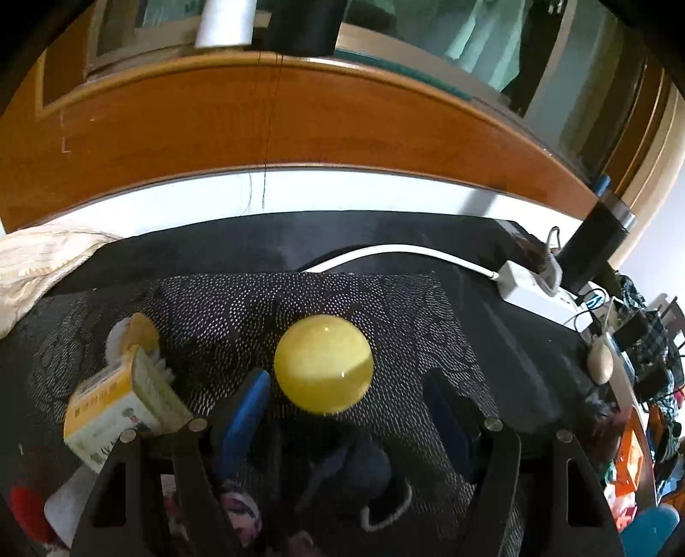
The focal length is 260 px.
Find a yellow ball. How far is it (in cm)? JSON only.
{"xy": [322, 360], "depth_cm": 12.1}
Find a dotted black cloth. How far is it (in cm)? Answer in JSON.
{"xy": [222, 325], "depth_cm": 16.4}
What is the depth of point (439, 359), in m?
0.194
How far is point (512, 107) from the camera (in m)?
0.350
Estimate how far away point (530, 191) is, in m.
0.392
